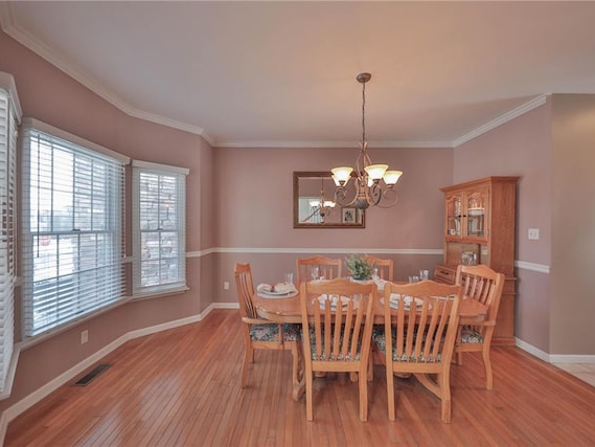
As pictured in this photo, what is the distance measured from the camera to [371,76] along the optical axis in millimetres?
2585

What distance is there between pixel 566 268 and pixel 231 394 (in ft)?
11.3

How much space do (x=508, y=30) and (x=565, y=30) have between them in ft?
1.31

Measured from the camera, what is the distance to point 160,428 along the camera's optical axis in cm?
201

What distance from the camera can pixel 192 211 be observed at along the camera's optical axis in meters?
4.11

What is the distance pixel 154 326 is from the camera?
12.2 feet

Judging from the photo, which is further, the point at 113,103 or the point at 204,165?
the point at 204,165

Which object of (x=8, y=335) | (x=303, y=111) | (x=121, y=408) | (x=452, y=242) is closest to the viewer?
(x=8, y=335)

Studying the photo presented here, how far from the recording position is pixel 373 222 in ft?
15.3

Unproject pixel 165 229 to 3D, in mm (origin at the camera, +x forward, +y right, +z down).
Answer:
(3806, -1724, 79)

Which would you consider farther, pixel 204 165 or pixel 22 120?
pixel 204 165

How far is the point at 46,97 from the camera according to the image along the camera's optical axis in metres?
2.40

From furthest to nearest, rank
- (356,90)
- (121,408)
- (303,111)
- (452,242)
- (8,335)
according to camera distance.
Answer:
(452,242) → (303,111) → (356,90) → (121,408) → (8,335)

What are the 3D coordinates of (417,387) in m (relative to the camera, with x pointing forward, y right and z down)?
(2.46, 1.04, 1.42)

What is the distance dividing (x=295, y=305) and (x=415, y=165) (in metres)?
3.44

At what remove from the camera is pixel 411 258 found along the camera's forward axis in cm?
464

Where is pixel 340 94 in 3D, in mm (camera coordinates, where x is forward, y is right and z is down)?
(2951, 444, -1327)

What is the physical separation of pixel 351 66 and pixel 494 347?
3387mm

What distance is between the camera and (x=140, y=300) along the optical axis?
11.8 feet

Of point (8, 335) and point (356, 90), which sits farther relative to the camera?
point (356, 90)

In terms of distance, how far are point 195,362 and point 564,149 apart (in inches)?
171

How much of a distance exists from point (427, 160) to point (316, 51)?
124 inches

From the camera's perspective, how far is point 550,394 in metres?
2.35
